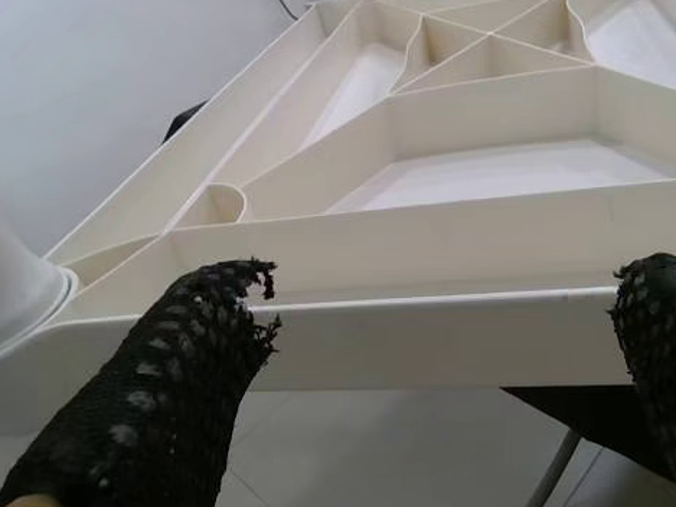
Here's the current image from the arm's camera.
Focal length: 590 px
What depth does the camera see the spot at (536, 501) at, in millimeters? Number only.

828

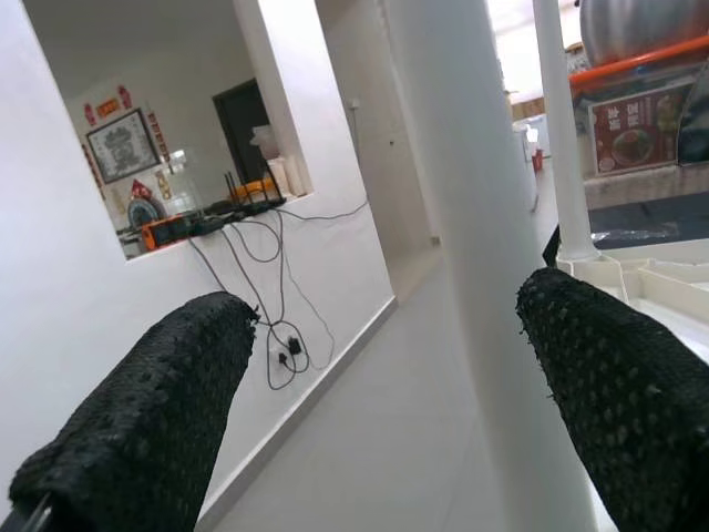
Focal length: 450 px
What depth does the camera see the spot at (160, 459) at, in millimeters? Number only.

61

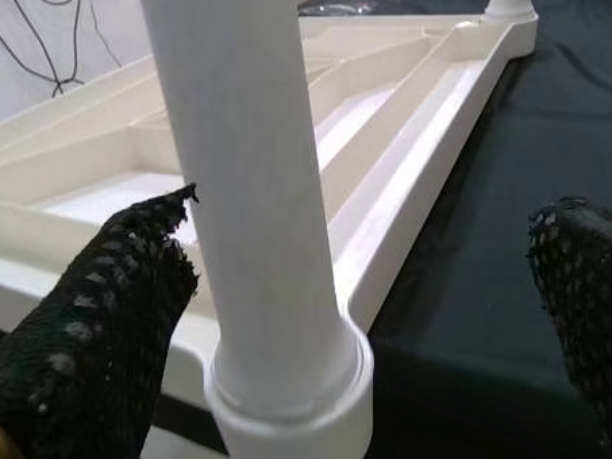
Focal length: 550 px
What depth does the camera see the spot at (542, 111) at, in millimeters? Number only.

400

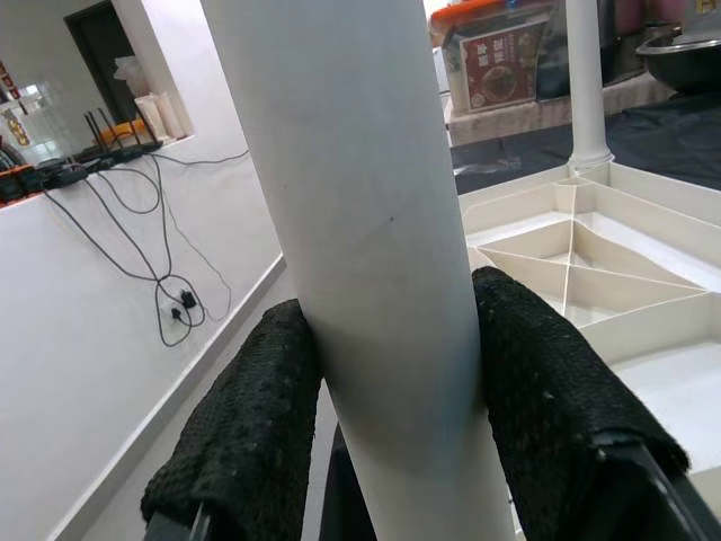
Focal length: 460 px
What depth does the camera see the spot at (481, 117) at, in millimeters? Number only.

1204

